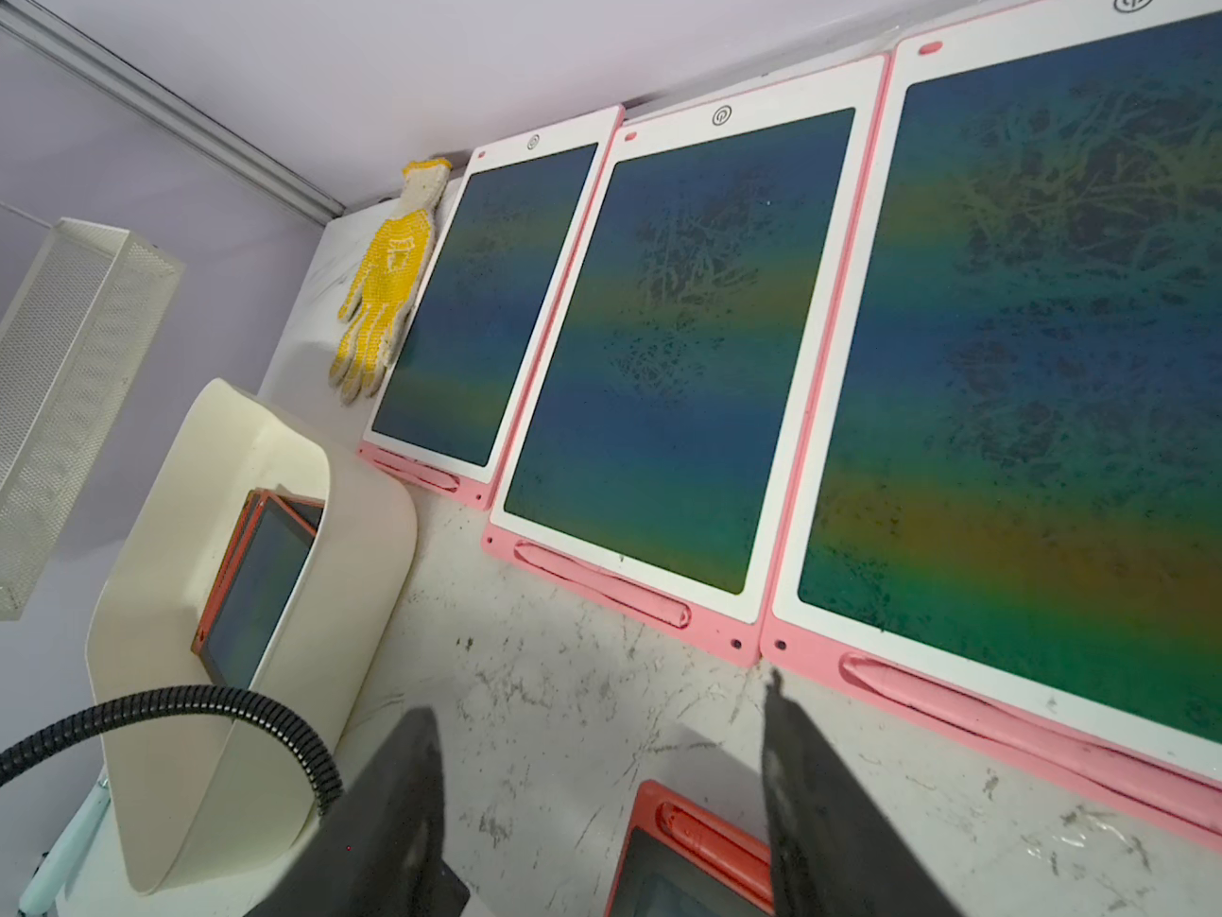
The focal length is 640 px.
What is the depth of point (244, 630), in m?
0.534
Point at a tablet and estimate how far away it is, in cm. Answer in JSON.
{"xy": [449, 399], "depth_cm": 47.4}
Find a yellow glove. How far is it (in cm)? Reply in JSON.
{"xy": [380, 297], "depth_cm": 61.4}
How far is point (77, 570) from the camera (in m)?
0.674
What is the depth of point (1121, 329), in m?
0.218
